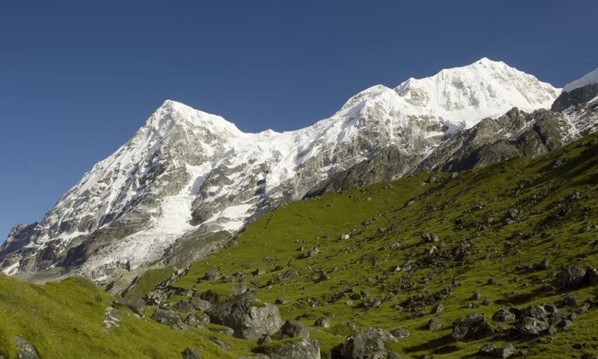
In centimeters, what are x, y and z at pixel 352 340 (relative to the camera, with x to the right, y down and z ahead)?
(824, 2480, 7619)

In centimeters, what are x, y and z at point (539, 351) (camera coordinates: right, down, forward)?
(2908, 2082, 5981)

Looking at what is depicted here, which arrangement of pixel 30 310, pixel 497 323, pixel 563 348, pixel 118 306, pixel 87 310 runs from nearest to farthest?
pixel 30 310 < pixel 87 310 < pixel 118 306 < pixel 563 348 < pixel 497 323

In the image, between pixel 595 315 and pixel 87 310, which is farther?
pixel 595 315

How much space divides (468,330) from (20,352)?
2643 inches

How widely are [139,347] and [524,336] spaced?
51.1 metres

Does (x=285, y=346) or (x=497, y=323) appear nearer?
(x=285, y=346)

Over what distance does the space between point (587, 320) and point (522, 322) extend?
792 cm

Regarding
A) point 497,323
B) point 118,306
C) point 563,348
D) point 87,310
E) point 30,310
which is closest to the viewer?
point 30,310

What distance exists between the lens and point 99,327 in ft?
126

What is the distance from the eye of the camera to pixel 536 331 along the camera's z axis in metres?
65.7

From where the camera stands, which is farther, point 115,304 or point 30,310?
point 115,304

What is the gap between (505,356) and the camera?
61500 mm

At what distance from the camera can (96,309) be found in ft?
139

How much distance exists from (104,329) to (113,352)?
20.7 ft

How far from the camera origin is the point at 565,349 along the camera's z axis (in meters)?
58.1

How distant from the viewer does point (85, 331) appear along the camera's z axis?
34.0 m

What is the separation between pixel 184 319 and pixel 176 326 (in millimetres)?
18204

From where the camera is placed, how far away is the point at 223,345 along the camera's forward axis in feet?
199

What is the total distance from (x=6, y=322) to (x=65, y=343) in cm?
556

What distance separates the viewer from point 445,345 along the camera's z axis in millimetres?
75312

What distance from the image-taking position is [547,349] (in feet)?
196

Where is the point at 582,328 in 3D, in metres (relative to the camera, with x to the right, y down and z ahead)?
(35.87, 18.81, 62.53)
